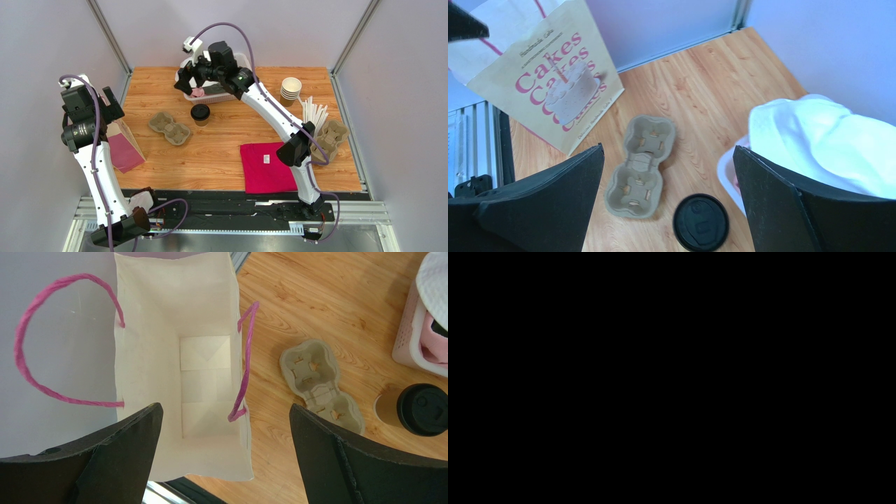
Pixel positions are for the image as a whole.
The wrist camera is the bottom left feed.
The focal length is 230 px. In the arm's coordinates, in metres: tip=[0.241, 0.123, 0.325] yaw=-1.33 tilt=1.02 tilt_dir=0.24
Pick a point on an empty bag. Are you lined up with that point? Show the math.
Empty bag: at (205, 383)
Where the gripper would land if lowered straight down: (225, 411)
Error right in the picture ~ -0.041 m
Error up in the picture ~ 0.055 m
Picture right, in the arm's axes = (cos(yaw), sin(yaw)) = (cos(-1.33), sin(-1.33)) = (0.238, -0.971)
Picture up, in the arm's axes = (-sin(yaw), cos(yaw)) = (0.971, 0.238)
Move = error right * picture right + error up * picture up = -0.041 * (0.238, -0.971) + 0.055 * (0.971, 0.238) = (0.044, 0.053) m
Target = tip + move = (0.241, 0.123) + (0.044, 0.053) = (0.285, 0.176) m
Distance to move = sqrt(0.044**2 + 0.053**2) = 0.069 m
Lined up (within 0.02 m)? 0.069 >= 0.02, so no
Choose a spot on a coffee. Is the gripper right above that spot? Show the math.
Coffee: at (423, 409)
Where the gripper would land if lowered straight down: (225, 411)
Error right in the picture ~ 0.323 m
Error up in the picture ~ 0.006 m
Picture right, in the arm's axes = (cos(yaw), sin(yaw)) = (cos(-1.33), sin(-1.33)) = (0.238, -0.971)
Picture up, in the arm's axes = (-sin(yaw), cos(yaw)) = (0.971, 0.238)
Move = error right * picture right + error up * picture up = 0.323 * (0.238, -0.971) + 0.006 * (0.971, 0.238) = (0.083, -0.312) m
Target = tip + move = (0.241, 0.123) + (0.083, -0.312) = (0.324, -0.189) m
Distance to move = sqrt(0.083**2 + (-0.312)**2) = 0.323 m
Lined up (within 0.02 m)? 0.323 >= 0.02, so no
